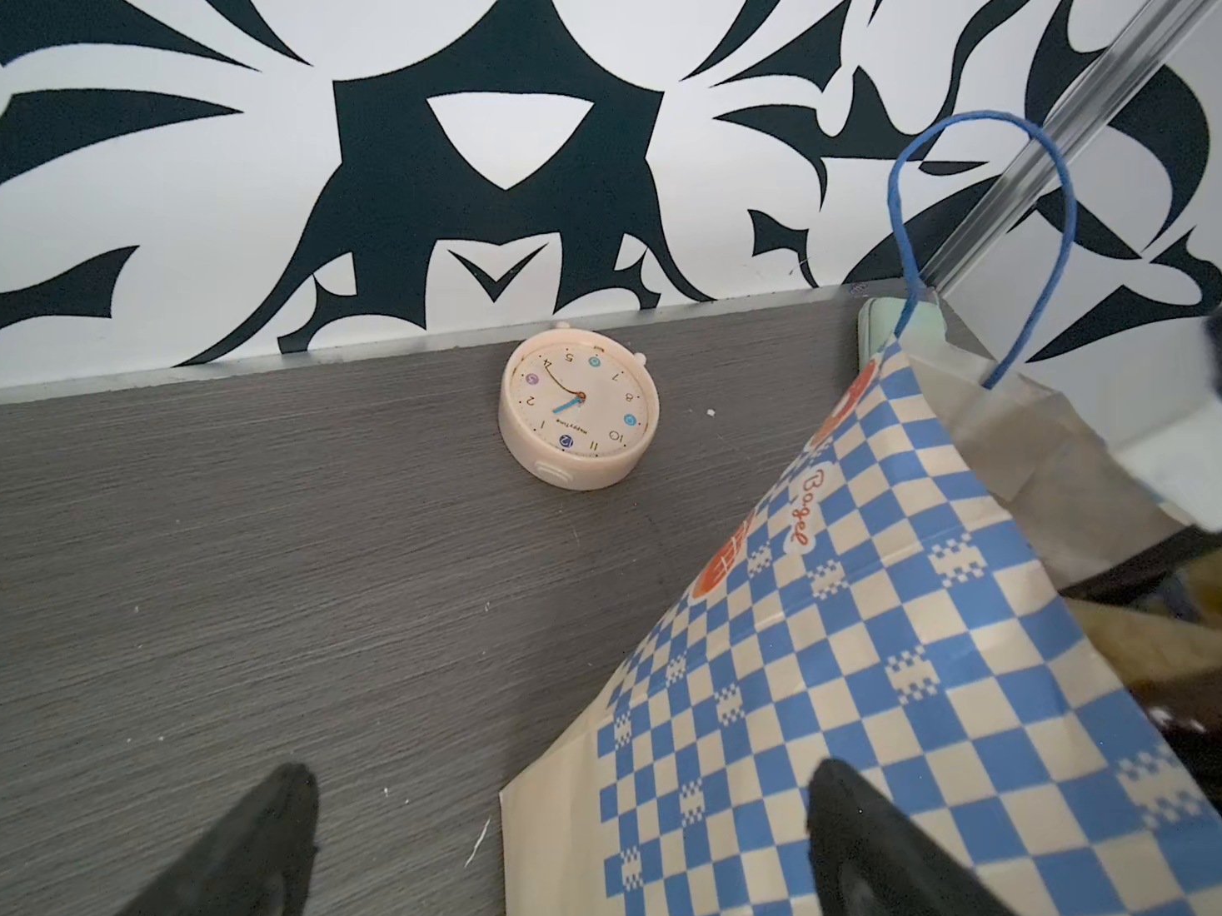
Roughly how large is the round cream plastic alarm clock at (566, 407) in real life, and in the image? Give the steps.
Physical size ≈ 12.2 cm
Edge pixels: (501, 394), (655, 425)
Apparent size = √((655 − 501)² + (425 − 394)²) = 157 px
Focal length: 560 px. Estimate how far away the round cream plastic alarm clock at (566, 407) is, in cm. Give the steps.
Distance from the camera = focal length × physical size / apparent size = 560 × 12.2 / 157 = 43.5 cm
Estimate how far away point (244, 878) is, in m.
0.078
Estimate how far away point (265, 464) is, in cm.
38.5
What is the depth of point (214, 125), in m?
0.324
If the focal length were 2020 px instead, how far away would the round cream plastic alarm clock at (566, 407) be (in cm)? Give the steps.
Distance from the camera = focal length × physical size / apparent size = 2020 × 12.2 / 157 = 157.0 cm
